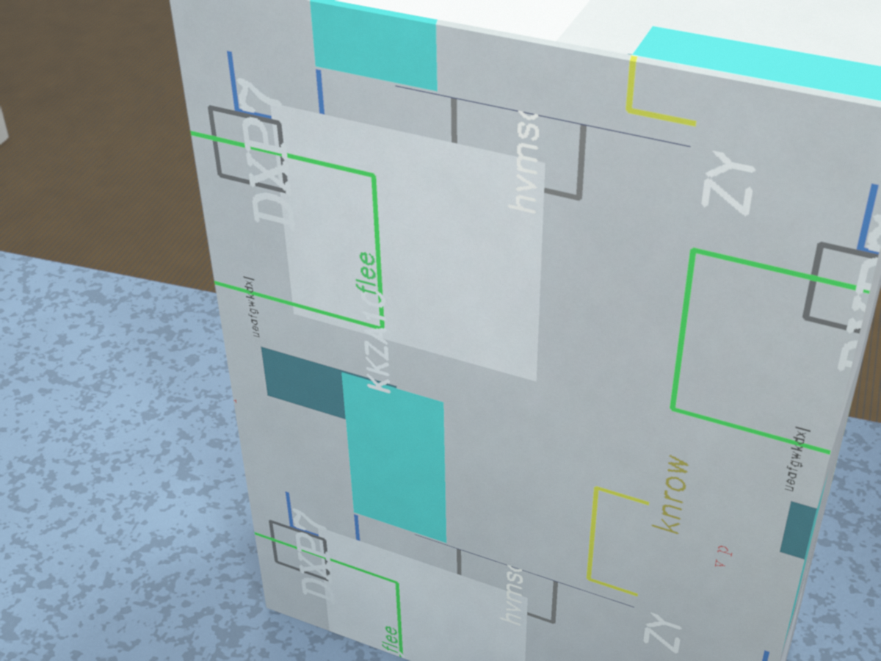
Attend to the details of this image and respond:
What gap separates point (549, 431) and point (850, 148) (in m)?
0.11

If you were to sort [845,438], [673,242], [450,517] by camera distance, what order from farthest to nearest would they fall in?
[845,438]
[450,517]
[673,242]

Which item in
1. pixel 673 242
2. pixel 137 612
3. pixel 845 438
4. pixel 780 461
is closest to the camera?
pixel 673 242

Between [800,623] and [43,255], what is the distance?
1639 mm

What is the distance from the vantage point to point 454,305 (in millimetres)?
309

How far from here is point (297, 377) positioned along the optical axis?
34.9 cm

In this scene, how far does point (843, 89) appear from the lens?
239 millimetres

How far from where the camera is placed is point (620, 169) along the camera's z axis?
0.27 m

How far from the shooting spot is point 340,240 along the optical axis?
31.2 cm

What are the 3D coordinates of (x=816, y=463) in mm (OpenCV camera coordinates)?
(85, 30, 291)

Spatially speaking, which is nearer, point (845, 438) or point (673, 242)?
point (673, 242)

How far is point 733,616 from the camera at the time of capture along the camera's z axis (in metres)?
0.33

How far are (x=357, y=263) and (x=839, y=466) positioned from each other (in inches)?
9.42

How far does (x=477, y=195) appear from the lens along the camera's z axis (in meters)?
0.29

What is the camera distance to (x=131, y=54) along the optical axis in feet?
7.81

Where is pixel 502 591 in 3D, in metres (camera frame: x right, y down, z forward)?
(0.018, 0.074, 0.367)

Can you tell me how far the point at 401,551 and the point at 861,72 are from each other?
0.20 meters

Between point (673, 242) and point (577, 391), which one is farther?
point (577, 391)

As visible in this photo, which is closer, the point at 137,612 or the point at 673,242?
the point at 673,242

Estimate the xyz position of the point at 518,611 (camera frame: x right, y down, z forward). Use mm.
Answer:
(22, 81, 369)

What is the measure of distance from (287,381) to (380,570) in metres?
0.07

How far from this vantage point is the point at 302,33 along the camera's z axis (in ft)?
0.92
